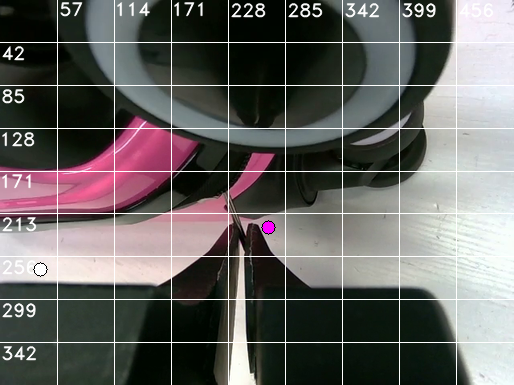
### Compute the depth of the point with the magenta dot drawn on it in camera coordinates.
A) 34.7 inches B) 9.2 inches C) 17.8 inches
B

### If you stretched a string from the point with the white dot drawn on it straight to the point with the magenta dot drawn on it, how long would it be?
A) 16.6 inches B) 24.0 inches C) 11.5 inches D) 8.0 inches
C

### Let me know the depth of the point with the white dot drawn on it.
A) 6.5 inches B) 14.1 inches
B

